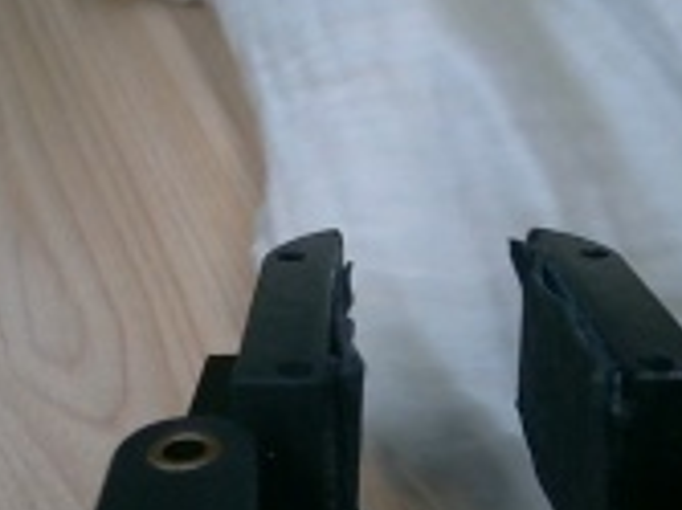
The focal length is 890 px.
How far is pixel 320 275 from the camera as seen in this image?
0.285ft

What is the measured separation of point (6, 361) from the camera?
0.157m

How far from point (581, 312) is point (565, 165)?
0.176 ft

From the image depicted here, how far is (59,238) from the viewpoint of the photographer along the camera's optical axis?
0.169 metres

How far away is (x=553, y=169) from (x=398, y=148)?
29 mm

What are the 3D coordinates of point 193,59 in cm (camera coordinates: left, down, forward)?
(3.1, -4.2, 18.8)

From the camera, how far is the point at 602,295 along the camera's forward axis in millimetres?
81

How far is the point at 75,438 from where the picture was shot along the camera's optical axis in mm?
150

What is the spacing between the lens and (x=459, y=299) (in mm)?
129

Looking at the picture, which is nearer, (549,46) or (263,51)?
(549,46)

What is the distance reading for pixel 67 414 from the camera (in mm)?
152

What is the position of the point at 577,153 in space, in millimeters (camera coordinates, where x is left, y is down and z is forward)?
(-33, -14, 125)

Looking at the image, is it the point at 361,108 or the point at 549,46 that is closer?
the point at 549,46

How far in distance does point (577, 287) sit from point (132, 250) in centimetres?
10.4

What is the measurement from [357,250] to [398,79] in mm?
36

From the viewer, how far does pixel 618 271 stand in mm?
85

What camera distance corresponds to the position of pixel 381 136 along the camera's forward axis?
15.1 cm

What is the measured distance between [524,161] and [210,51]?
83mm

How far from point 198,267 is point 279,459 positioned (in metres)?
0.096

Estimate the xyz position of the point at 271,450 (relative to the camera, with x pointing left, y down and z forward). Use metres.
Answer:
(0.005, 0.016, 0.071)
